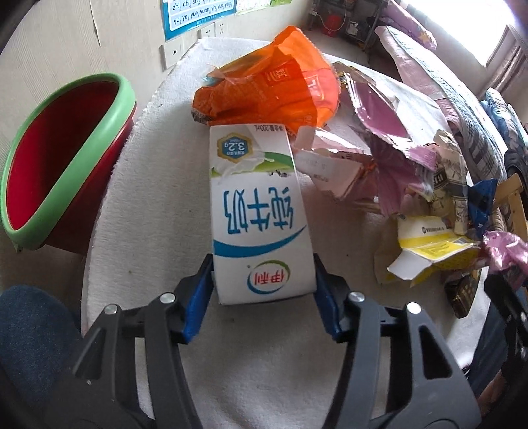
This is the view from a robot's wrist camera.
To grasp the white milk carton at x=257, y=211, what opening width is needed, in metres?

0.050 metres.

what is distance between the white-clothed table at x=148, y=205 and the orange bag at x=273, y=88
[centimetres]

12.9 centimetres.

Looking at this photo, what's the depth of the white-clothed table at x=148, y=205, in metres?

0.136 metres.

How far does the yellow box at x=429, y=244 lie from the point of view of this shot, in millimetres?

115 millimetres.

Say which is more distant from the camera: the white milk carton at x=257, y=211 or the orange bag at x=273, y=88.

The orange bag.

